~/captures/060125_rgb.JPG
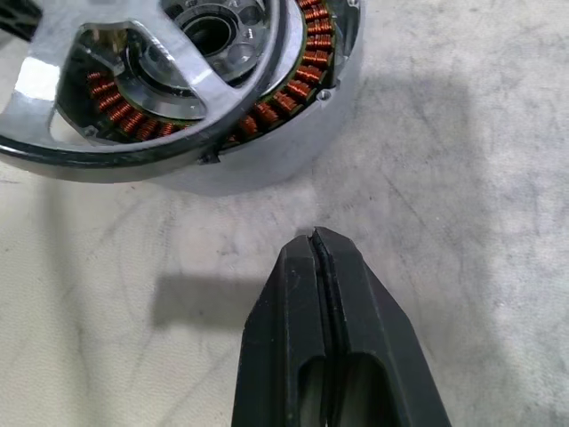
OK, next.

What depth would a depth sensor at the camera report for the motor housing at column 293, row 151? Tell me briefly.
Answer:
The camera is 4.1 inches from the motor housing at column 293, row 151.
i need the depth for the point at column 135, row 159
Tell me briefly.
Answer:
Maybe 2.6 inches.
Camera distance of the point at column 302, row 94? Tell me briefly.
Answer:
I'd estimate 3.7 inches.
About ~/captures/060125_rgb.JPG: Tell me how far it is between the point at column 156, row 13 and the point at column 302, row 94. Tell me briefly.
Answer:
1.6 inches
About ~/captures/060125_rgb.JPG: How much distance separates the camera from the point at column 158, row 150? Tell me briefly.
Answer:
Roughly 2.7 inches.
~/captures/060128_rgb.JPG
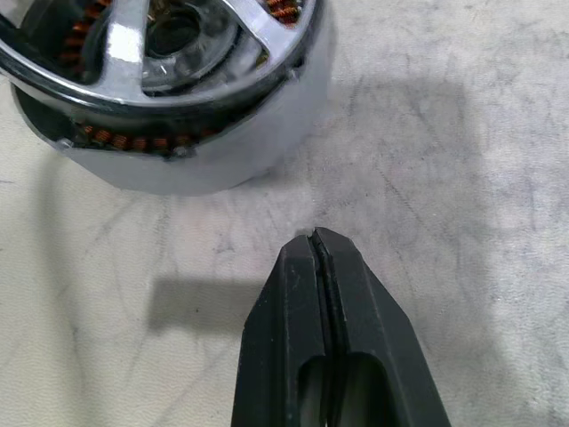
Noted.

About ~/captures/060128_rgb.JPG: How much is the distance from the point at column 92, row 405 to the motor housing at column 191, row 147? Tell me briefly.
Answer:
The distance is about 3.0 inches.
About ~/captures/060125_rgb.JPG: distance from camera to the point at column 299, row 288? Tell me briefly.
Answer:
Maybe 2.6 inches.
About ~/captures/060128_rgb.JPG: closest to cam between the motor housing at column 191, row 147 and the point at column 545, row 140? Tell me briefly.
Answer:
The motor housing at column 191, row 147, it seems.
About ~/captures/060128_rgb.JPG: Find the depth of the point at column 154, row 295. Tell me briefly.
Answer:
Somewhere near 4.2 inches.
